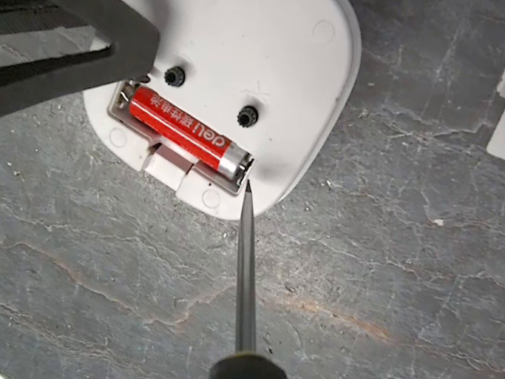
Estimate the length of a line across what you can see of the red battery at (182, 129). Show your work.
Actual size ~ 5.1 cm
Edges: (131, 96), (244, 170)
Apparent size = sqrt((244 - 131)**2 + (170 - 96)**2) = 135 px
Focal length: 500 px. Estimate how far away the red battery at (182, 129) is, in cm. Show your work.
Distance = focal length * actual size / apparent size = 500 * 5.1 / 135 = 18.9 cm
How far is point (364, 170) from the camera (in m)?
0.212
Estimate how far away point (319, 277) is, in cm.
23.1
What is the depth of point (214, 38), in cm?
17.7
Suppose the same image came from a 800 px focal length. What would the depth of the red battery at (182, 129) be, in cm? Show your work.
Distance = focal length * actual size / apparent size = 800 * 5.1 / 135 = 30.2 cm
